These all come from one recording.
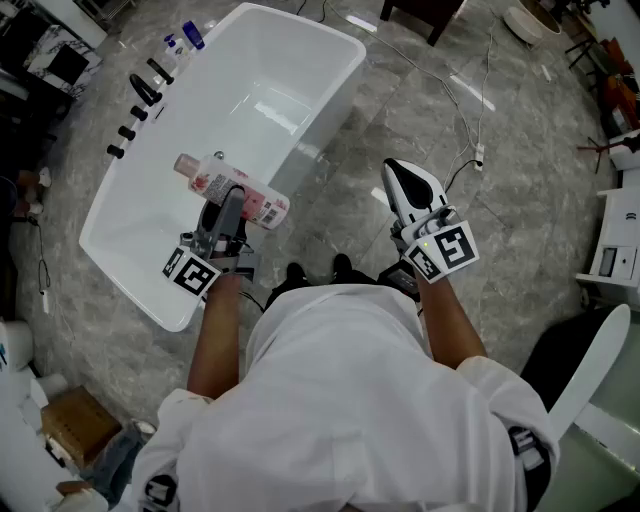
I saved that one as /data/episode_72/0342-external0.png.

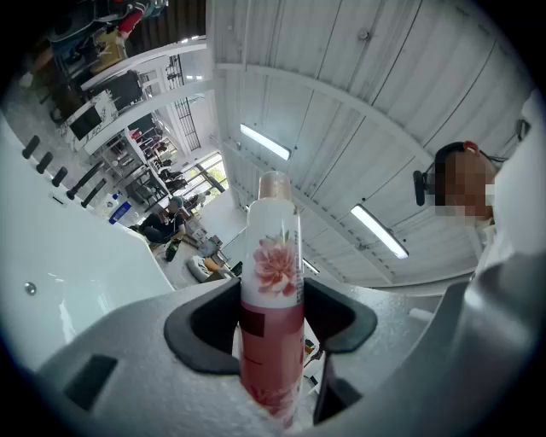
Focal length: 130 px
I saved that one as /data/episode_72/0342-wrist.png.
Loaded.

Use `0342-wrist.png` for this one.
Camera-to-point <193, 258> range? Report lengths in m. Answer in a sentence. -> It's 2.84 meters away.
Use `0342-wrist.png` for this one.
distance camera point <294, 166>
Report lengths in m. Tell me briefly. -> Maybe 2.40 meters.
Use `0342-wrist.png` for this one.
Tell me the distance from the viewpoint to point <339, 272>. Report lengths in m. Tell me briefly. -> Around 3.92 meters.
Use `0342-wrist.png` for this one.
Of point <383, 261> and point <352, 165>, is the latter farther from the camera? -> no
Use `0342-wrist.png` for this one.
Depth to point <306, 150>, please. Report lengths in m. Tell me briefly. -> Roughly 1.99 meters.
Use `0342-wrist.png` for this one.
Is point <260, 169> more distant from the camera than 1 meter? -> yes
